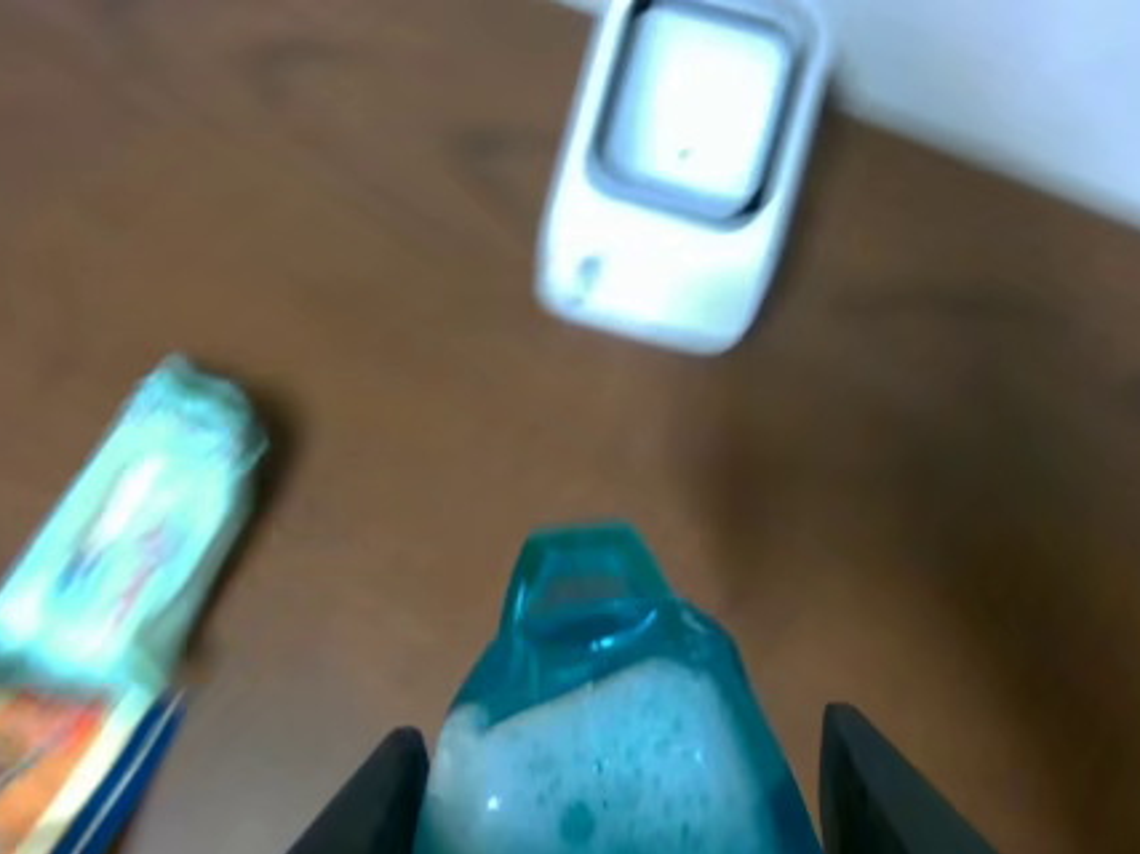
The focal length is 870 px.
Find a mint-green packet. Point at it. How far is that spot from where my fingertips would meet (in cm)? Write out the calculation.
Where the fingertips would meet: pixel (604, 794), depth: about 9.5 cm
Mint-green packet: pixel (84, 625), depth: about 30.2 cm
Forward = object depth - fingertip depth = 30.2 - 9.5 = 20.7 cm
Right of the fingertips: about -18.3 cm
Down from the fingertips: about 1.8 cm
Total distance = sqrt(forward^2 + right^2 + down^2) = sqrt(20.7^2 + (-18.3)^2 + 1.8^2) = 27.7 cm
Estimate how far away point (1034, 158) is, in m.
0.395
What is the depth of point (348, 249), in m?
0.388
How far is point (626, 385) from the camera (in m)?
0.377
